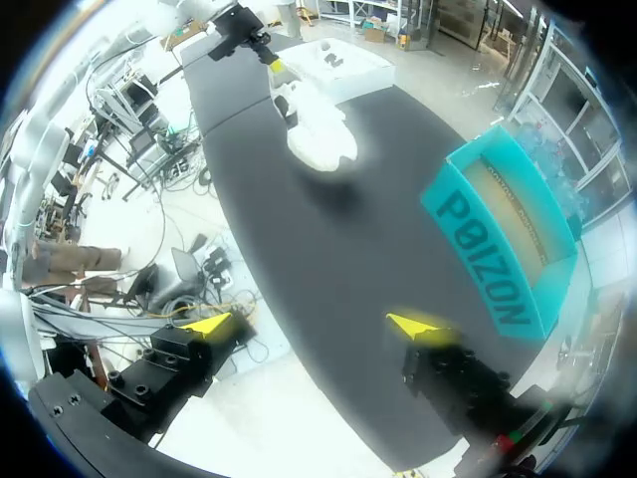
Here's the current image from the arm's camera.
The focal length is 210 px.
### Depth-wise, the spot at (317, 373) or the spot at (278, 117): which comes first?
the spot at (317, 373)

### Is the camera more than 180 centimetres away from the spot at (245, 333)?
no

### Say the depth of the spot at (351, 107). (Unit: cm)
about 54.1 centimetres

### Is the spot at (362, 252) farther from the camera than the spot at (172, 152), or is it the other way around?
the spot at (172, 152)

